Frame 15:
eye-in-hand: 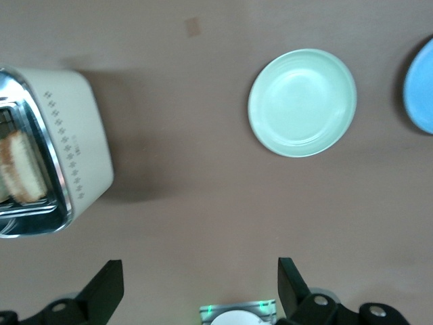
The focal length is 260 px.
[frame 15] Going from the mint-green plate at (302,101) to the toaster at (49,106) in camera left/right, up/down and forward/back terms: 401 mm to the left, 40 mm down and 135 mm back.
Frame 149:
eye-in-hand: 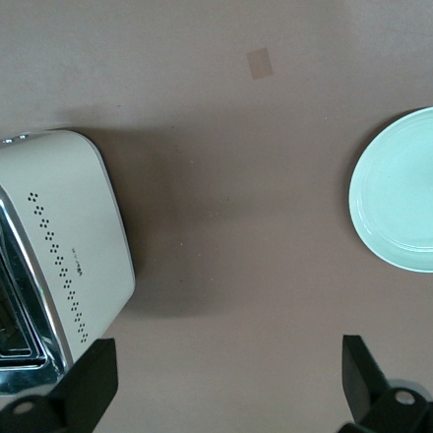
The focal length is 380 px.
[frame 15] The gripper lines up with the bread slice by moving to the left.
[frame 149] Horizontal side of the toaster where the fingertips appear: right
